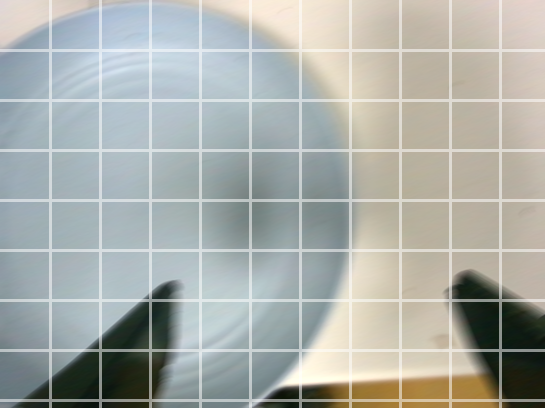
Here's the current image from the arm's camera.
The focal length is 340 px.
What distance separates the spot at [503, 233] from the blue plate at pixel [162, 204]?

19.6 cm

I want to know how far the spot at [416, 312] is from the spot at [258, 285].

8.9 cm

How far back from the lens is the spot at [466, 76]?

20.3 cm

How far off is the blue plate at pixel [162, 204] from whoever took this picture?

19.6 cm

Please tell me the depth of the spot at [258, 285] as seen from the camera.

18.9 cm

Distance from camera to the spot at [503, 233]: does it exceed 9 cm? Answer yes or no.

Yes

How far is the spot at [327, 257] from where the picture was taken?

17.7 cm

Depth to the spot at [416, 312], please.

18.9 cm

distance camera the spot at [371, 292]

19.1 cm

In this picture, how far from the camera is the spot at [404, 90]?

20.3 cm

